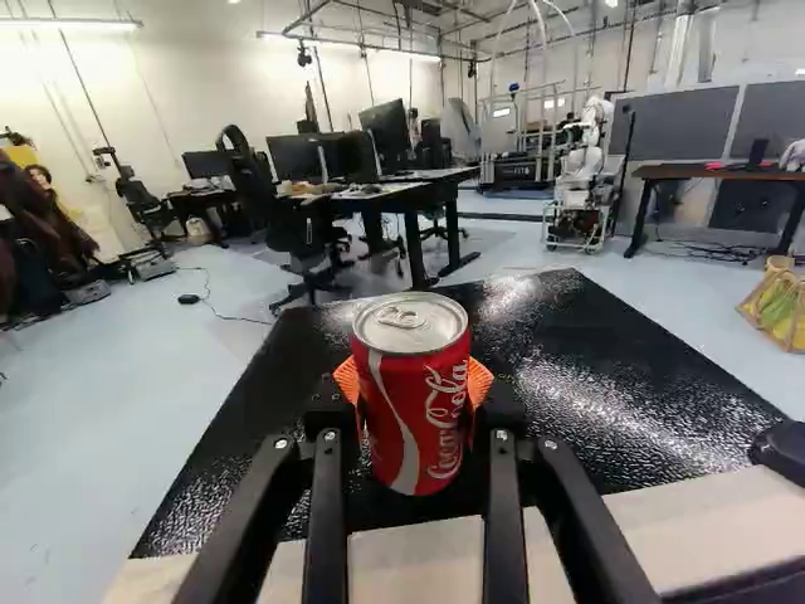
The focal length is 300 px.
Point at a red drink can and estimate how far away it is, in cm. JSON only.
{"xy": [413, 390], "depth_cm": 13.6}
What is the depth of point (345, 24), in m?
5.396
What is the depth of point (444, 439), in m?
0.155
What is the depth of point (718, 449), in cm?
19.9
